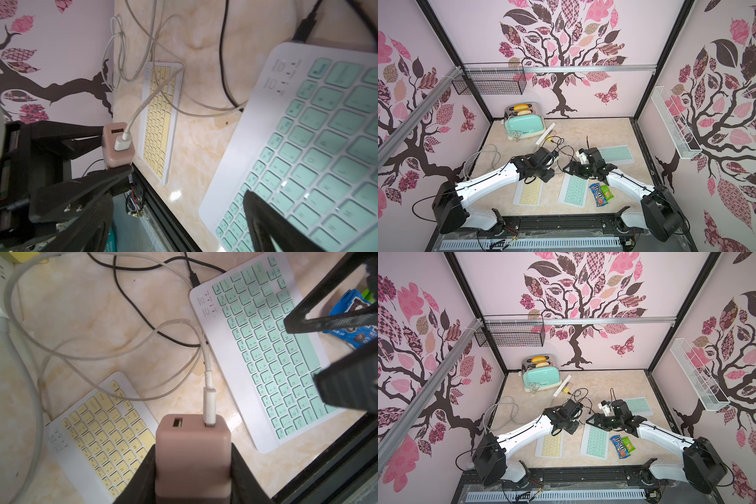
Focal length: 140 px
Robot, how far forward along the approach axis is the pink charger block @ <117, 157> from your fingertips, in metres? 0.046 meters.
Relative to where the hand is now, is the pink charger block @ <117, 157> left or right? Left.
